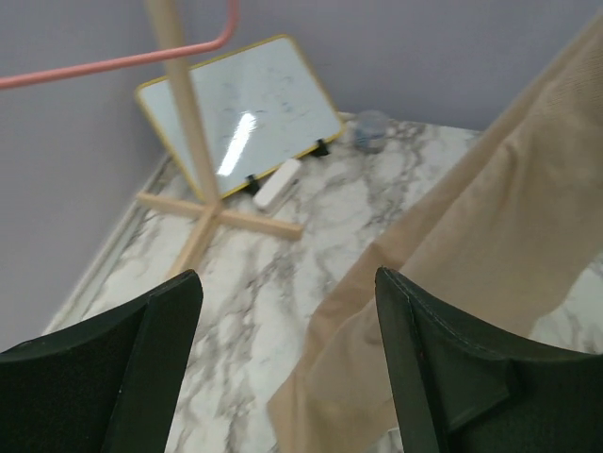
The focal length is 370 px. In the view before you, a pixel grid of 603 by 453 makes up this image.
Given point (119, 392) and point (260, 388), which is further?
point (260, 388)

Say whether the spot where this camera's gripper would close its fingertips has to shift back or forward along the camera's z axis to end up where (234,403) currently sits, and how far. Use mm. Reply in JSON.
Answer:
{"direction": "forward", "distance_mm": 265}

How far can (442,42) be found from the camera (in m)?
0.66

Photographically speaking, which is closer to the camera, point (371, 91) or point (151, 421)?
point (151, 421)

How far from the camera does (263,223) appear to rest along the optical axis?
54.6 cm

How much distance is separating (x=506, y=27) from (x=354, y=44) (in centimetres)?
25.9

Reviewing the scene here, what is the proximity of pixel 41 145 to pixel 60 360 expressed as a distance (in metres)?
0.46

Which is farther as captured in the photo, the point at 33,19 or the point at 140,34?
the point at 140,34

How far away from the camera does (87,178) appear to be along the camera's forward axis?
1.651 feet

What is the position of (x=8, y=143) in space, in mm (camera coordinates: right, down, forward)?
(-313, -92, 386)

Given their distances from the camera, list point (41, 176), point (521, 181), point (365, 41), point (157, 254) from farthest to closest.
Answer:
1. point (365, 41)
2. point (157, 254)
3. point (41, 176)
4. point (521, 181)

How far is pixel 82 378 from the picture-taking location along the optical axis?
0.07 meters

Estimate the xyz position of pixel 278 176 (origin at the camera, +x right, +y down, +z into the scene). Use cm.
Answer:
(-4.2, -8.7, 57.9)

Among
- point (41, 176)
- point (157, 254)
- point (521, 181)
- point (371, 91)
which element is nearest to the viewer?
point (521, 181)

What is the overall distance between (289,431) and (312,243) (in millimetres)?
253

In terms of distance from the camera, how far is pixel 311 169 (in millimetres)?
653

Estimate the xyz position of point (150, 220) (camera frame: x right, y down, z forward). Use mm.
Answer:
(-243, -17, 578)

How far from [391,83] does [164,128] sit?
449 mm

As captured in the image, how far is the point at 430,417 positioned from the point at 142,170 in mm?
631

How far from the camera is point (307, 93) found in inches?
26.04

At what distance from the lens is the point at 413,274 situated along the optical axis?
21.0 cm

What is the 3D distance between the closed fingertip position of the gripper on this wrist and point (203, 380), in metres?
0.34

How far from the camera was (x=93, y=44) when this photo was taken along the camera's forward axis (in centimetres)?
47.5

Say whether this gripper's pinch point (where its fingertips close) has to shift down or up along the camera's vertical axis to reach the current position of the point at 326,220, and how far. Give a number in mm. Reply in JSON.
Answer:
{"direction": "up", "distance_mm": 36}

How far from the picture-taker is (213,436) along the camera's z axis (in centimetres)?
39.3

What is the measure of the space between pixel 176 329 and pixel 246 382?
343mm

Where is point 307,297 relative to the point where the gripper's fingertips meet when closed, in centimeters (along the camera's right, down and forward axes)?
(1.1, 7.0, 34.8)
